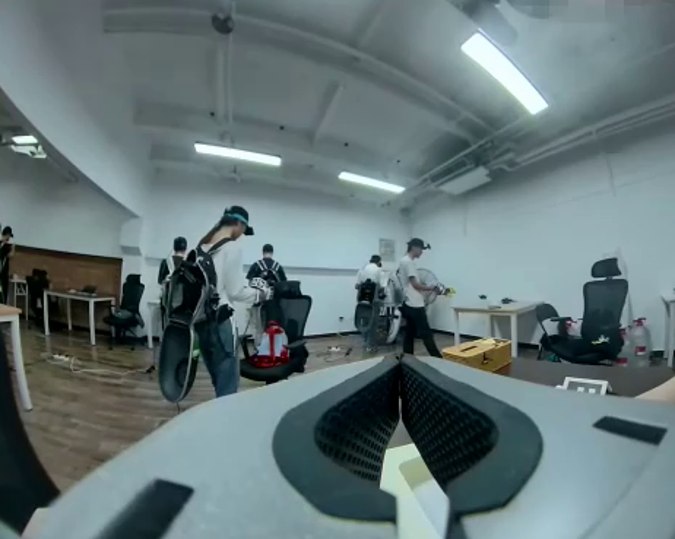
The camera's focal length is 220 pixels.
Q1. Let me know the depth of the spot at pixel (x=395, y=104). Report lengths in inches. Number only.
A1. 96.8

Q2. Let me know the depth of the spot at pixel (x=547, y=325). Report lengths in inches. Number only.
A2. 66.4

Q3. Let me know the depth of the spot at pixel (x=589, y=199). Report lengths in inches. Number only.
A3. 62.4

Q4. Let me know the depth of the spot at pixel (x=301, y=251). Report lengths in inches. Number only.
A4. 180.4

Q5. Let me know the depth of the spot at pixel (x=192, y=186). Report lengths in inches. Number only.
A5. 154.3

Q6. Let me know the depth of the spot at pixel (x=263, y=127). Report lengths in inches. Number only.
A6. 122.8

